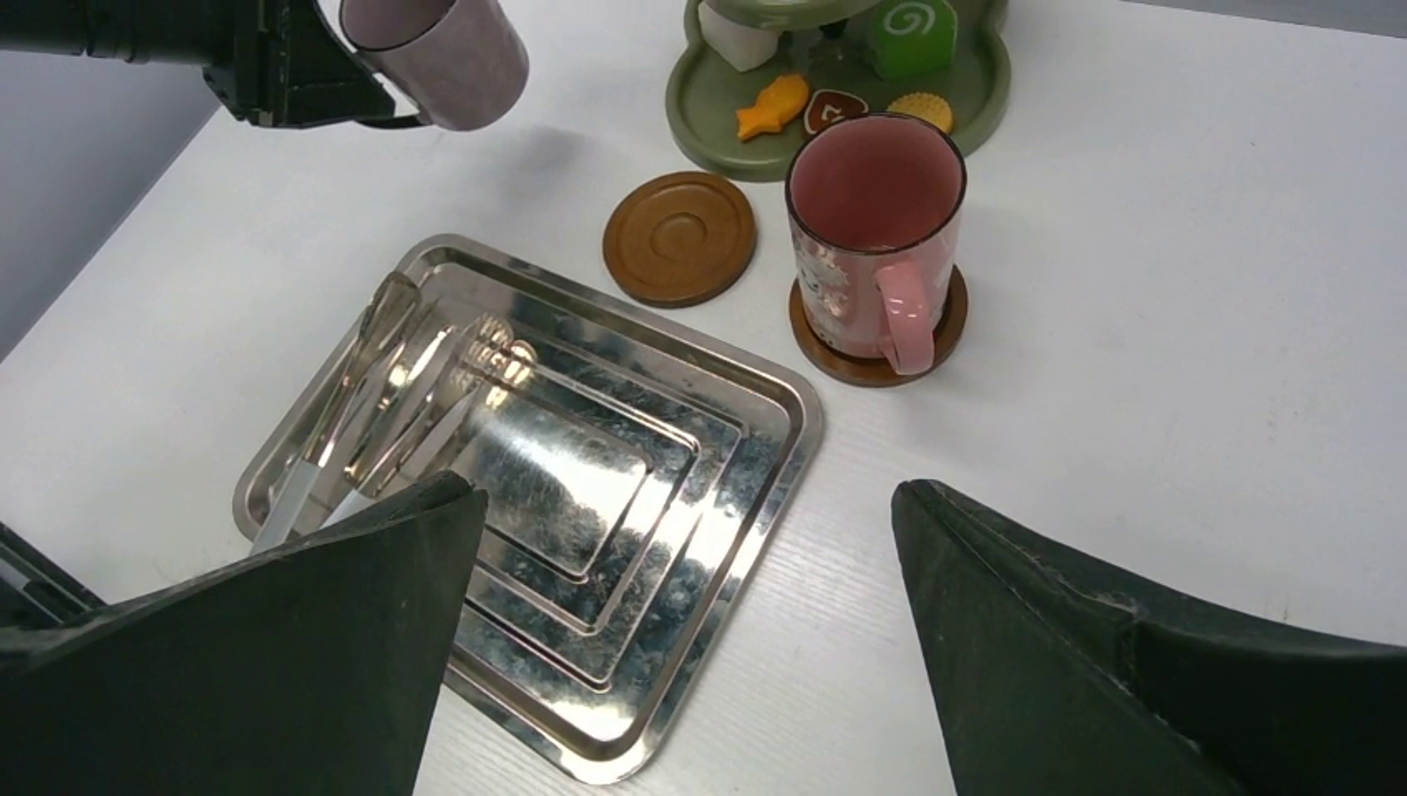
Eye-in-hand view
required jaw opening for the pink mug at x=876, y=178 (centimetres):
8.0
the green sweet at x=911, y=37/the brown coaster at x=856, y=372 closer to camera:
brown coaster
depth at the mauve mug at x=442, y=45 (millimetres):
418
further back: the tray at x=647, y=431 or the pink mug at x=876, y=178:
tray
